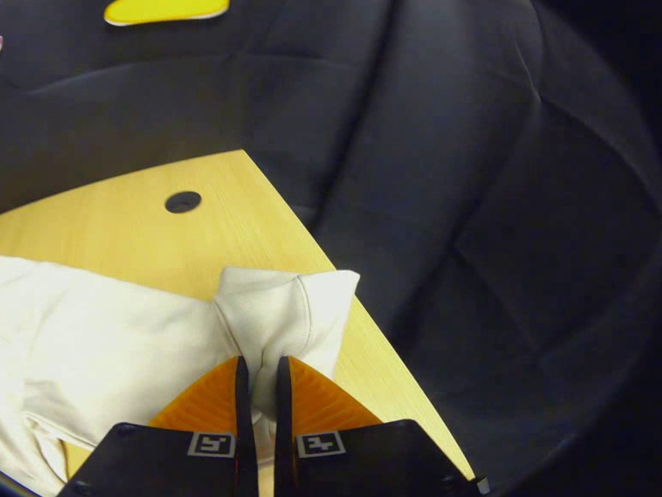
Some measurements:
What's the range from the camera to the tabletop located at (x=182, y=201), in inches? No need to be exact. 13 inches
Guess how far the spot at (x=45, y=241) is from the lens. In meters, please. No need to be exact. 0.22 meters
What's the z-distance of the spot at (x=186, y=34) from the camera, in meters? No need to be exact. 0.22 meters
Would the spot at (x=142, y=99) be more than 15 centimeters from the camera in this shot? yes
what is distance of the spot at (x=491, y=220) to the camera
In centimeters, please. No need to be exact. 42 centimeters
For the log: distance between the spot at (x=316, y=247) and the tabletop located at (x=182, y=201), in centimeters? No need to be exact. 20 centimeters
